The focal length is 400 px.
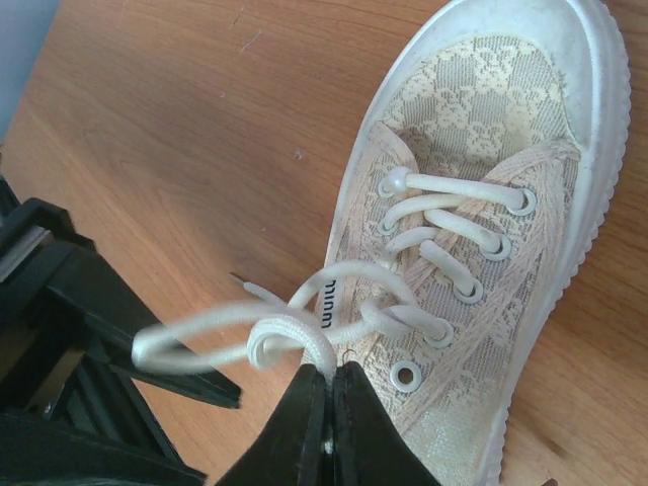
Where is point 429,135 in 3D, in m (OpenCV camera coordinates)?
(0.042, -0.043, 0.158)

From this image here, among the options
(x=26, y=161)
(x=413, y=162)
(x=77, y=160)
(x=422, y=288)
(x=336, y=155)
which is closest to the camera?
(x=422, y=288)

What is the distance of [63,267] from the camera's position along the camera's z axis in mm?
137

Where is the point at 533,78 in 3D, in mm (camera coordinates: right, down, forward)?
(67, -53, 127)

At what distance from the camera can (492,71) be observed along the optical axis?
136 mm

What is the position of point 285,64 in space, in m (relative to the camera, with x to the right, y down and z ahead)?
(-0.026, -0.115, 0.256)

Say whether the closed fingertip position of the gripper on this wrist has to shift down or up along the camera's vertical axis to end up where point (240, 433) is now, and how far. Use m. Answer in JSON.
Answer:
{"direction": "down", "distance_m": 0.079}

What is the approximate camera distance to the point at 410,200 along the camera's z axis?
13.6 cm

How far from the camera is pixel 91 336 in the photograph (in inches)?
6.13

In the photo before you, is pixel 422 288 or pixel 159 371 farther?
pixel 159 371

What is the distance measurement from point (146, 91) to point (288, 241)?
21.8 centimetres

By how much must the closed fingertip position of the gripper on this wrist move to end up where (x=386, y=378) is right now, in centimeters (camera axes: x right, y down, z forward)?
(1.7, 0.6, 2.0)

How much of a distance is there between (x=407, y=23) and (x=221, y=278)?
18.6 cm

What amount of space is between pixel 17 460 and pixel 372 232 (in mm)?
127

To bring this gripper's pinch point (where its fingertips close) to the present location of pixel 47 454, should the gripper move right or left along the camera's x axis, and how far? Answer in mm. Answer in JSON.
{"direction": "left", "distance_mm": 81}

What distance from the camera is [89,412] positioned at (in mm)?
320

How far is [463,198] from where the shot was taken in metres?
0.129

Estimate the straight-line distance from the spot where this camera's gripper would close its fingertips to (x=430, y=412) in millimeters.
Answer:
35

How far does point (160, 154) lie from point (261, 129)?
10.8 cm

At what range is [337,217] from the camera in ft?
0.532

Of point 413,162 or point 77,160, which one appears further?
point 77,160

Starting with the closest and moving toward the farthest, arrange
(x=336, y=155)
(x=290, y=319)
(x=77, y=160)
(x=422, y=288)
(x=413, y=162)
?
(x=290, y=319), (x=422, y=288), (x=413, y=162), (x=336, y=155), (x=77, y=160)

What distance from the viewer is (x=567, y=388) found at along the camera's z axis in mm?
149

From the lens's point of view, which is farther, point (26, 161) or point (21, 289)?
point (26, 161)

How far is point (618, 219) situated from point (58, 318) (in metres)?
0.216

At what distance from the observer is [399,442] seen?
0.057 m

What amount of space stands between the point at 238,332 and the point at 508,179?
180 millimetres
